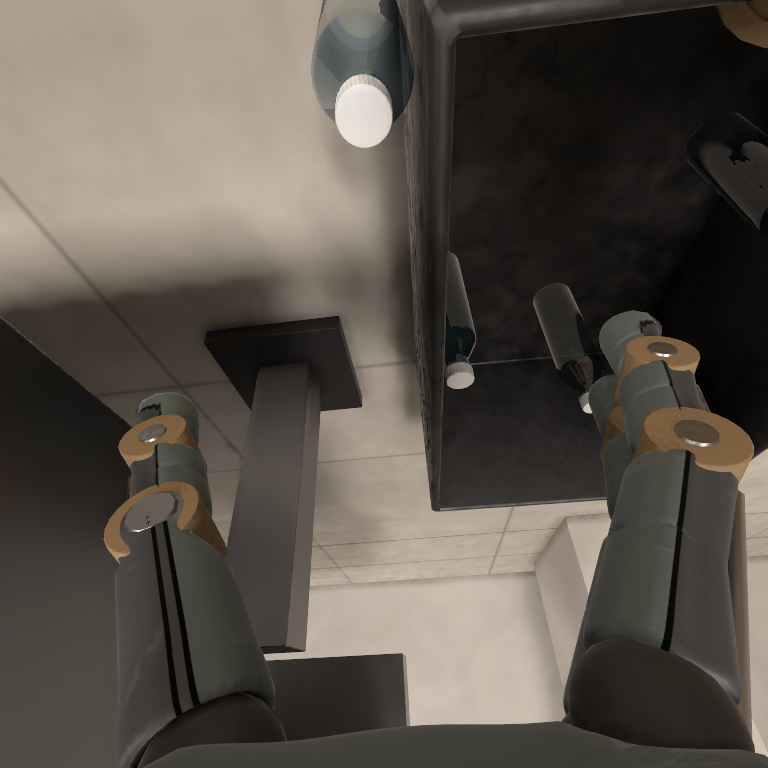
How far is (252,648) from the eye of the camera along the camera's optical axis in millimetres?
60

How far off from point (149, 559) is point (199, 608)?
0.046 feet

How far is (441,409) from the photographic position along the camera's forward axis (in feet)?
1.41

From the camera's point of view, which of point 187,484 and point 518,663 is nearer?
point 187,484

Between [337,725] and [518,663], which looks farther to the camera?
[518,663]

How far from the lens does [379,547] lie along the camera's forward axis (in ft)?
6.18

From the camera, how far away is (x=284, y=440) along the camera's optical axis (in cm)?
68.1

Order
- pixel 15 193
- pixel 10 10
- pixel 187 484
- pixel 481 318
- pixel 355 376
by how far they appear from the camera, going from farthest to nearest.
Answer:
pixel 355 376
pixel 481 318
pixel 15 193
pixel 10 10
pixel 187 484

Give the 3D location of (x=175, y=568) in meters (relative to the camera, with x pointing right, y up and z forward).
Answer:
(-0.033, -0.030, 0.067)

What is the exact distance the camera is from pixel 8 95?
1.467 feet

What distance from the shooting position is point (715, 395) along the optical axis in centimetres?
59.9

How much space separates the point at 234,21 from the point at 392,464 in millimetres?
1006

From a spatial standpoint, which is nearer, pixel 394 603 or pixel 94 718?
pixel 94 718

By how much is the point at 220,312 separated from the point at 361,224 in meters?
0.29

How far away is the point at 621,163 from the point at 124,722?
65.3 cm

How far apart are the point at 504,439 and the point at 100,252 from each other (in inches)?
27.40

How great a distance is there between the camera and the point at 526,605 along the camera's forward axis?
7.532ft

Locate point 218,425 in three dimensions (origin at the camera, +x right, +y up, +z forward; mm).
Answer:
(-397, -100, 998)

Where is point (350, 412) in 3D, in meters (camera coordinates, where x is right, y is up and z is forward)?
(-0.078, -0.067, 0.975)

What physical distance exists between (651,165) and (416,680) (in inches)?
96.26

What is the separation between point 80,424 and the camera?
0.359ft

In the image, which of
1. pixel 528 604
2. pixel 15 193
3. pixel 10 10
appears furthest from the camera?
pixel 528 604

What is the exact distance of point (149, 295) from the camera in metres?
0.67
